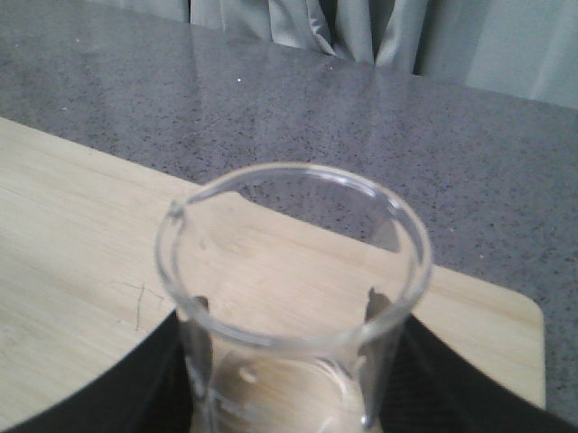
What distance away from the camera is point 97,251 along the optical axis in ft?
0.538

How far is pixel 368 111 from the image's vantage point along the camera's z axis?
35.3cm

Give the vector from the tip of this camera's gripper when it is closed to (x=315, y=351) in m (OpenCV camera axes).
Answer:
(0.006, 0.010, 0.010)

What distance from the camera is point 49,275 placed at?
152mm

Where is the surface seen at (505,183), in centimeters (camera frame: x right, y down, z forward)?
(13.0, -1.4, 27.1)

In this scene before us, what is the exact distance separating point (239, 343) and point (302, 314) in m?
0.053

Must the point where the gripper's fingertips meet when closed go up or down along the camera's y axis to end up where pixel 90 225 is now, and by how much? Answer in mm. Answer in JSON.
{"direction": "up", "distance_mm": 24}

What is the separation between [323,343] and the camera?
131 millimetres

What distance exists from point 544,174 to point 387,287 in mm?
176

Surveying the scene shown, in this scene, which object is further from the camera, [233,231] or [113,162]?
[113,162]

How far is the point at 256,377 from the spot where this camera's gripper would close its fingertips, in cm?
2.4

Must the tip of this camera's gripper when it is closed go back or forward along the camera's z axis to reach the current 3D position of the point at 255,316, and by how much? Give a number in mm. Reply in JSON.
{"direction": "forward", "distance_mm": 34}

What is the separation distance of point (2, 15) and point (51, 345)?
53.2cm

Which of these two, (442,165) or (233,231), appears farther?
(442,165)

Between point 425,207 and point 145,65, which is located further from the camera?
point 145,65

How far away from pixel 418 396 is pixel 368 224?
15.9cm

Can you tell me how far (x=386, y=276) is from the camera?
17.6cm

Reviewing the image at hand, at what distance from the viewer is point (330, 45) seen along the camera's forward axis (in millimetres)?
491

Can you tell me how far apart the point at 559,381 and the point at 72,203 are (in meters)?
0.198

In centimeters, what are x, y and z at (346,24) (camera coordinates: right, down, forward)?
(5.6, -18.9, 46.1)

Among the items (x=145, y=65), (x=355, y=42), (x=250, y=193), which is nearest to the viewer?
(x=250, y=193)

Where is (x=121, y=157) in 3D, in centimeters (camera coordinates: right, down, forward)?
(-10.1, -2.9, 26.2)

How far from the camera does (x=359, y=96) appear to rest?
38.2cm

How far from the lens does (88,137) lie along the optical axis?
28.0 cm

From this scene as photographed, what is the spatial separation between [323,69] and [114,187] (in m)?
0.292

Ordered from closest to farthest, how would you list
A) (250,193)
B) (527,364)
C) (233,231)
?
(527,364) < (233,231) < (250,193)

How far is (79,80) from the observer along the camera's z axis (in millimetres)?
359
